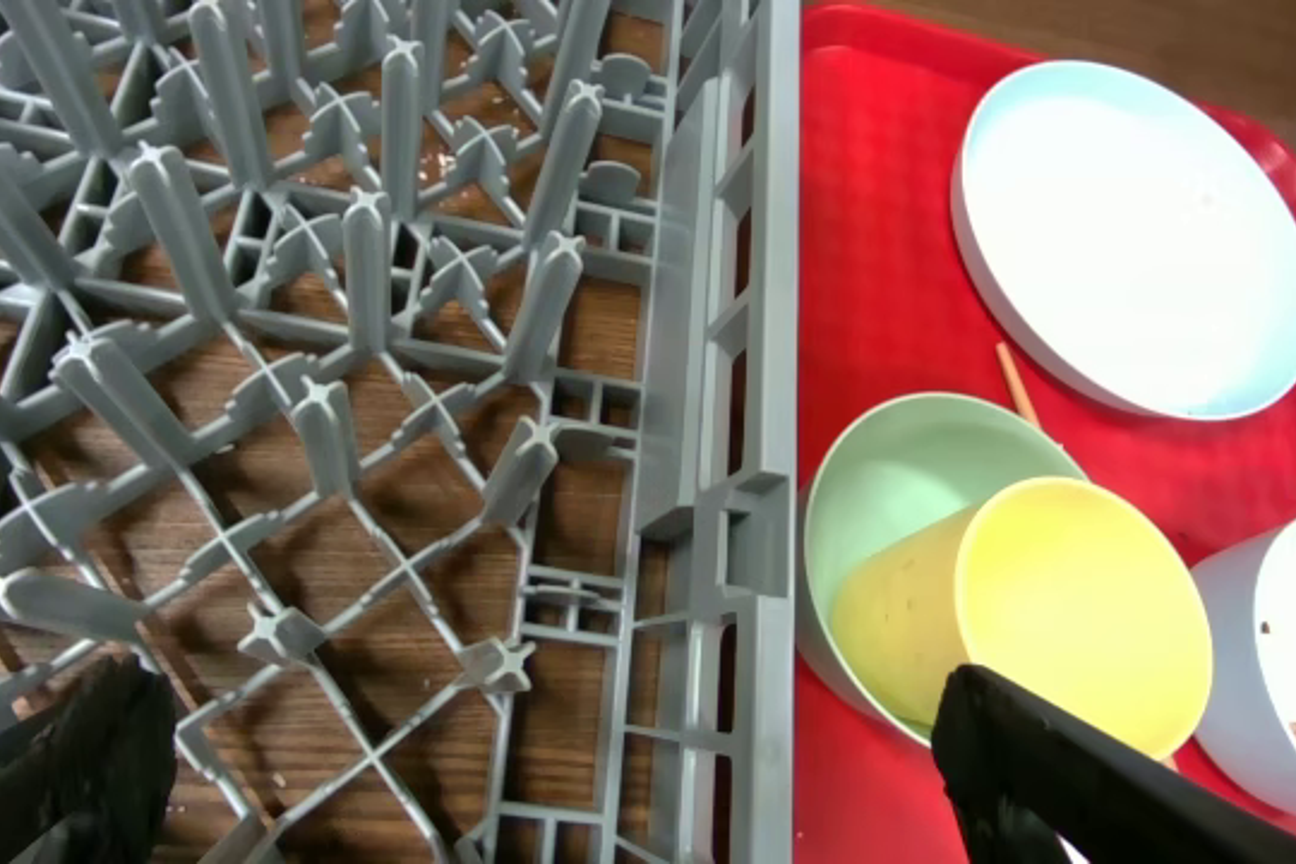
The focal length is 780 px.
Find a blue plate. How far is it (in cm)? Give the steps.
Location: (1143, 241)
Opposite edges: (983, 99), (1280, 396)
Apparent size = √((1280 - 983)² + (396 - 99)²) = 420 px
Real size ≈ 18.4 cm
Depth = focal length × real size / apparent size = 780 × 18.4 / 420 = 34.2 cm
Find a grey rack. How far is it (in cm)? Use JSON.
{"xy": [711, 361], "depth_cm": 23.7}
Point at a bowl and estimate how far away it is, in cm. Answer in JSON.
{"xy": [891, 483], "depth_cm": 30.0}
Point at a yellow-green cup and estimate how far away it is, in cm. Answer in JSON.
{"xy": [1071, 610], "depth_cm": 23.0}
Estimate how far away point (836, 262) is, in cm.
33.6
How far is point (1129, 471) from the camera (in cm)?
33.2
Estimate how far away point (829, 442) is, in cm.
30.8
